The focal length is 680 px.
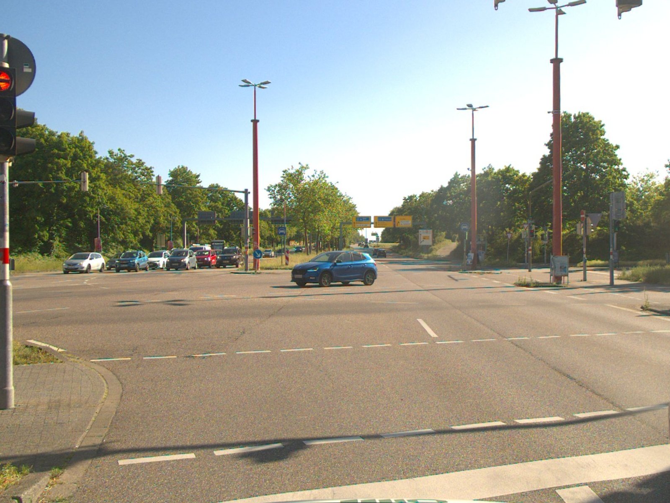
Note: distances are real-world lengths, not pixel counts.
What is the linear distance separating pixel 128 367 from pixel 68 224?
64598mm

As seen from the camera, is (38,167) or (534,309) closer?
(534,309)

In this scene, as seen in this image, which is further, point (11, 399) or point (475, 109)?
point (475, 109)

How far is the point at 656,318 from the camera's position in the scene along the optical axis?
1555 centimetres

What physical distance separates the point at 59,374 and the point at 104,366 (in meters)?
0.85

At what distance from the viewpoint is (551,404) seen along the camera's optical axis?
22.7ft

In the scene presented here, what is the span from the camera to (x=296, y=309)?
57.8 feet

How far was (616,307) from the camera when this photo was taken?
1803 centimetres

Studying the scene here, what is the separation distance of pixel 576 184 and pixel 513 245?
15.9 m

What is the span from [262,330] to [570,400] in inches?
279

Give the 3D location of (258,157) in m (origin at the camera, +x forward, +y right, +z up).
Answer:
(48.13, -5.42, 6.35)

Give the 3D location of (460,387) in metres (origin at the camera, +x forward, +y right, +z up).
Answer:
(7.74, 1.44, -1.49)

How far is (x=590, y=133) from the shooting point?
63.6 metres

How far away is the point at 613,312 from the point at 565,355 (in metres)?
7.62

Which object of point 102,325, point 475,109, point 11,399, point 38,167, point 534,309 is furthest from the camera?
point 38,167

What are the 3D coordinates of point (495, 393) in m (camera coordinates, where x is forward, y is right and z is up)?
(7.41, 1.77, -1.49)

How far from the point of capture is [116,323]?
1426 centimetres

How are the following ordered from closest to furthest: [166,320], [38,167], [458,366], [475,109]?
[458,366] < [166,320] < [475,109] < [38,167]

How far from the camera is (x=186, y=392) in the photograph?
24.9 ft

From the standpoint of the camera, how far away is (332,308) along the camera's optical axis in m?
17.8

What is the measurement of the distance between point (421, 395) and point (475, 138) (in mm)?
49542

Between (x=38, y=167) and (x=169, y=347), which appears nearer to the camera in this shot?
(x=169, y=347)

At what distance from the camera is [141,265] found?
167 feet
